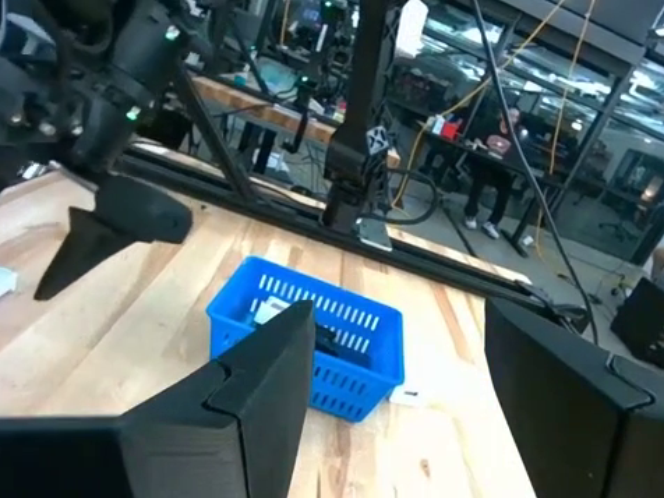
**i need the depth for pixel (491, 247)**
3.77 metres

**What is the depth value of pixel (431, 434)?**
0.38 metres

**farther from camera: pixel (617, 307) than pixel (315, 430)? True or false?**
True

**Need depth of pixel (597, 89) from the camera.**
4.26 metres

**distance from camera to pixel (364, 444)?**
0.34 metres

